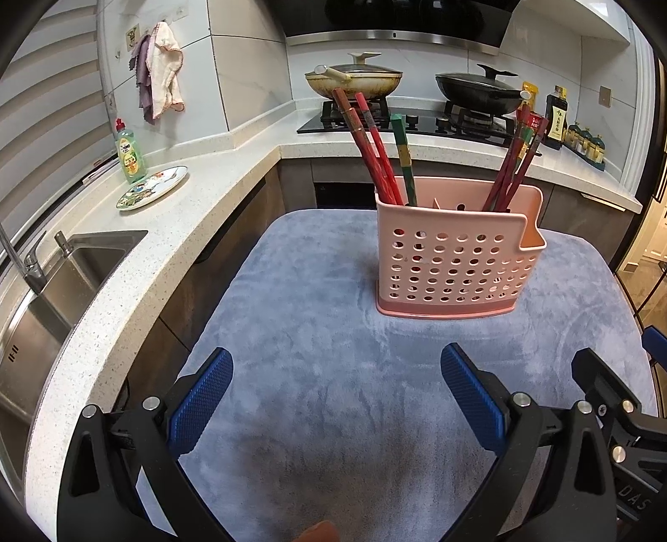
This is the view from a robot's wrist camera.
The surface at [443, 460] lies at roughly seven inches from the camera.
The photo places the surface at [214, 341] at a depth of eleven inches.
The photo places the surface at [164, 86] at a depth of eighteen inches.
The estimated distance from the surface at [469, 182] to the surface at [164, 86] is thirty inches.
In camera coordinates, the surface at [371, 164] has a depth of eight inches.
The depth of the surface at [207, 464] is seven inches.
